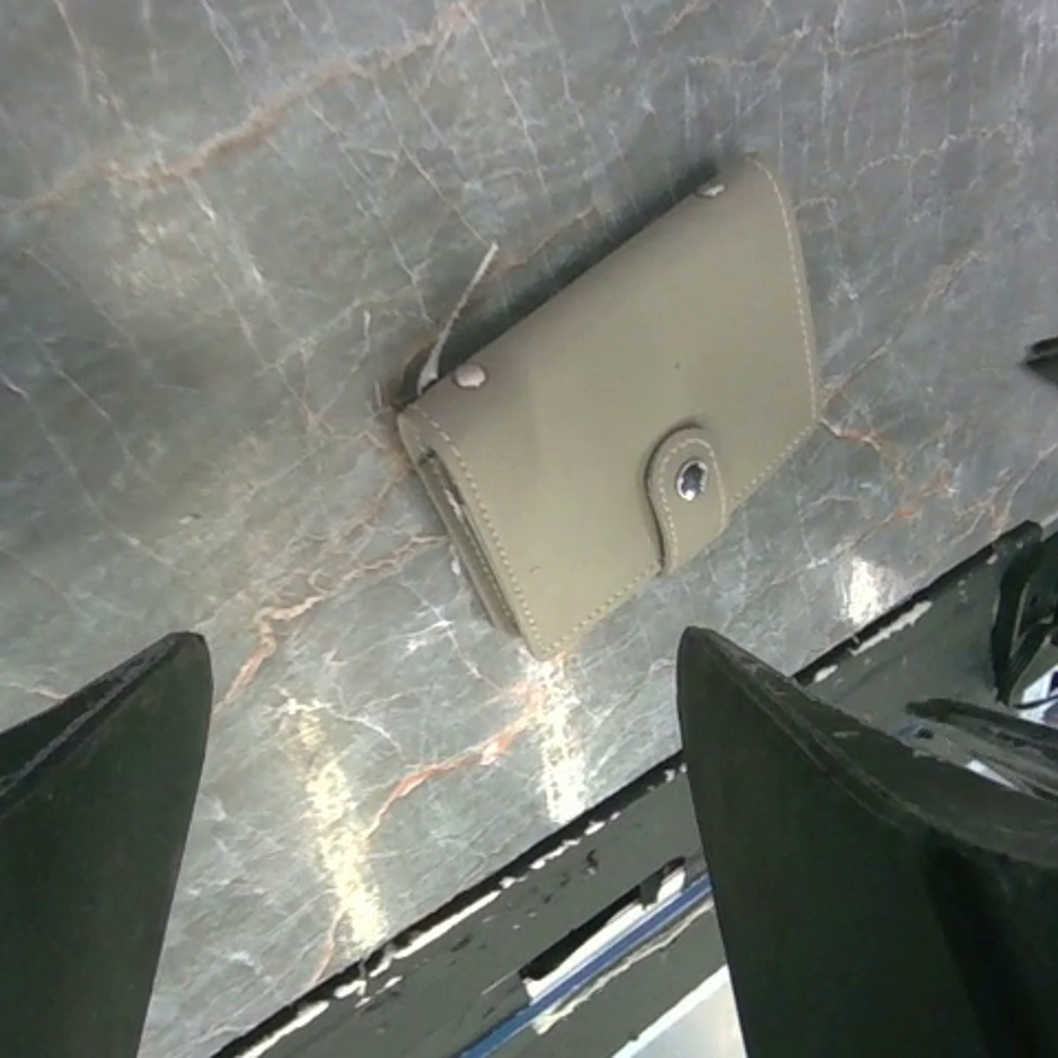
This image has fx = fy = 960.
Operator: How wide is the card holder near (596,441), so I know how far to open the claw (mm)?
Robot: 105 millimetres
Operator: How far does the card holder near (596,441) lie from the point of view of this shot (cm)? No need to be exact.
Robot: 21 centimetres
